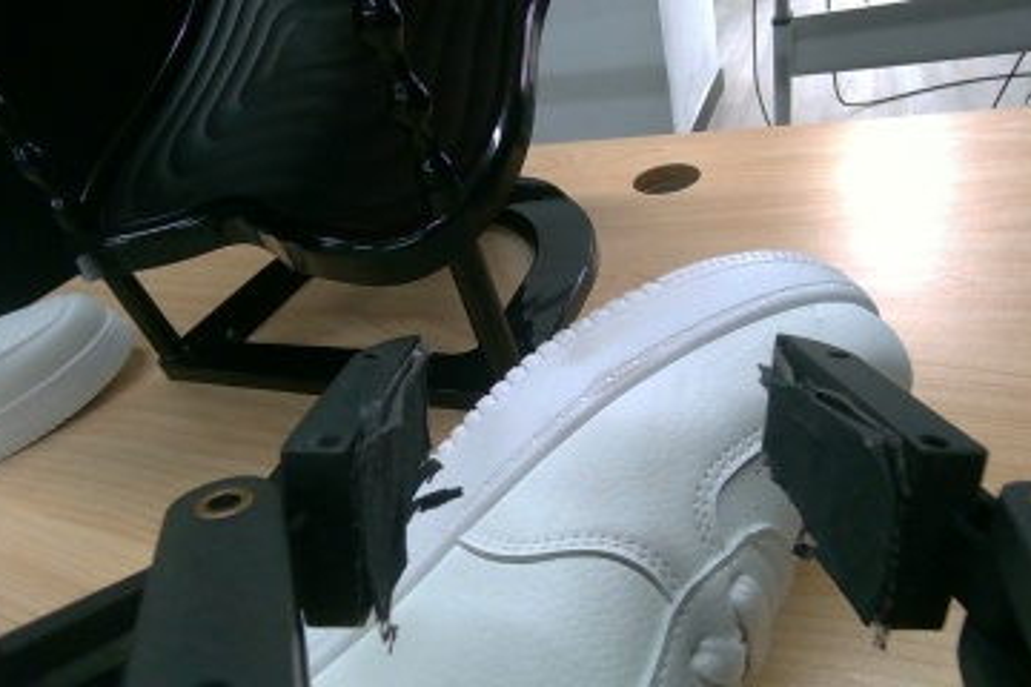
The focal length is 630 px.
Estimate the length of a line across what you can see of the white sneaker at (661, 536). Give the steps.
Physical size ≈ 8.3 cm
Endpoints: (479, 407), (771, 614)
Size in pixels = √((771 − 479)² + (614 − 407)²) = 358 px
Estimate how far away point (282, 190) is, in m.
0.294
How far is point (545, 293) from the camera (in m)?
0.363
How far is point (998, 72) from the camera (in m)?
1.839
